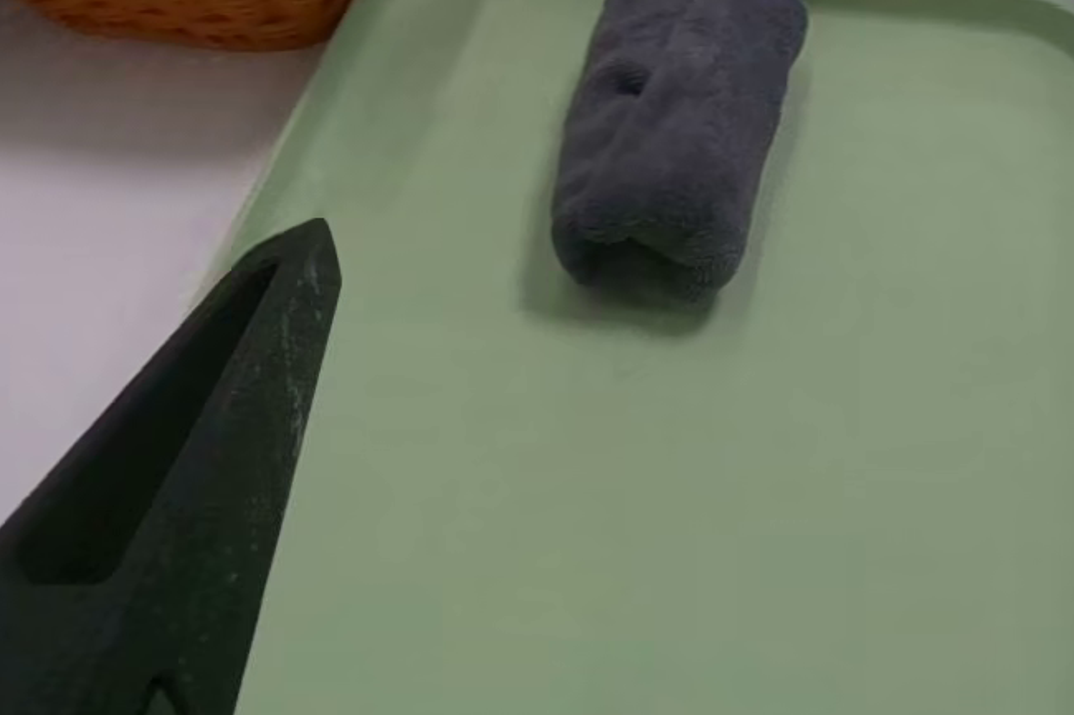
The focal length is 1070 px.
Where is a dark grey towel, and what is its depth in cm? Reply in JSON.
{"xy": [694, 47], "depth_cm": 30.4}
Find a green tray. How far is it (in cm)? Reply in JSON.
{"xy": [716, 600], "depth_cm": 26.5}
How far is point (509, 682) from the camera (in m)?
0.256
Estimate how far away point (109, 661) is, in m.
0.069
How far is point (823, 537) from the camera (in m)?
0.273
